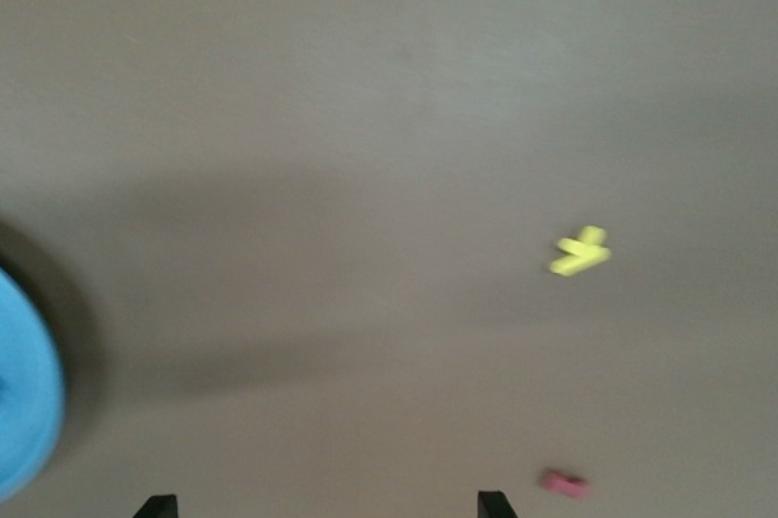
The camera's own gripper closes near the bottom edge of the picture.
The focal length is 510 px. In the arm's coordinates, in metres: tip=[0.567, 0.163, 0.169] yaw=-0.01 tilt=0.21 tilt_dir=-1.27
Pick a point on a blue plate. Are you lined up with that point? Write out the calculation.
Blue plate: at (0, 377)
Where the gripper would land: (323, 325)
Gap right in the image ≈ -0.203 m
Gap up in the image ≈ -0.025 m
Image right, in the arm's axes = (cos(yaw), sin(yaw)) = (cos(-0.01), sin(-0.01)) = (1.000, -0.010)
Image up, in the arm's axes = (-sin(yaw), cos(yaw)) = (0.010, 1.000)
Move = gap right × image right + gap up × image up = -0.203 × (1.000, -0.010) + (-0.025) × (0.010, 1.000) = (-0.203, -0.023) m
Target = tip + move = (0.567, 0.163) + (-0.203, -0.023) = (0.364, 0.140) m
Distance to move = √((-0.203)² + (-0.023)²) = 0.204 m
Lined up (within 0.02 m)? 0.204 ≥ 0.02, so no
